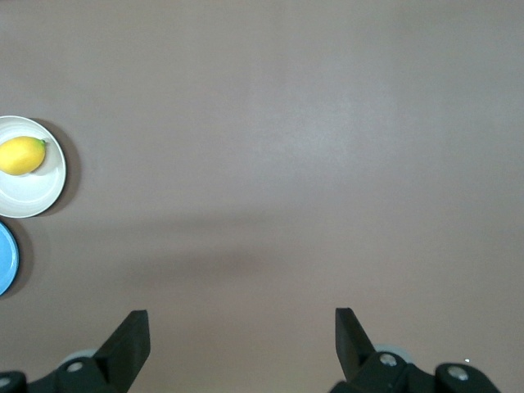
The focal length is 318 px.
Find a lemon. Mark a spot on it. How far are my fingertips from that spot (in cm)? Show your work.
Where the fingertips would meet: at (243, 312), depth ≈ 16.4 cm
Lemon: at (22, 155), depth ≈ 57.4 cm
Forward = object depth - fingertip depth = 57.4 - 16.4 = 41.0 cm
Right of the fingertips ≈ -43.1 cm
Down from the fingertips ≈ -13.8 cm
Straight-line distance = √(forward² + right² + down²) = √(41.0² + (-43.1)² + (-13.8)²) = 61.1 cm
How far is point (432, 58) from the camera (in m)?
0.595
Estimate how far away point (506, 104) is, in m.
0.599
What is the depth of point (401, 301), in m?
0.643
